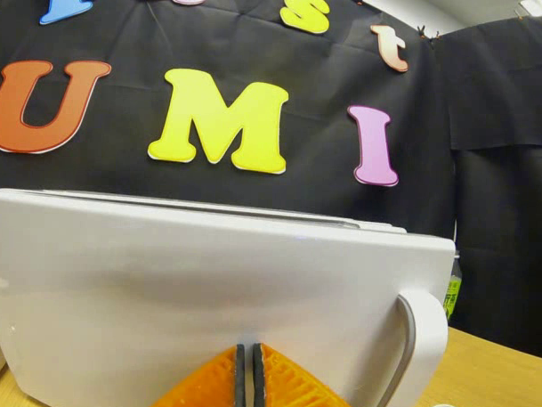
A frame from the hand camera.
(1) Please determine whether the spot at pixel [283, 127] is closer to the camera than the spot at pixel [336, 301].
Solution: No
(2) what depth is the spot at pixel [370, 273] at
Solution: Roughly 14.0cm
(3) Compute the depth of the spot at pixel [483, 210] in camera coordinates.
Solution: Roughly 78.1cm
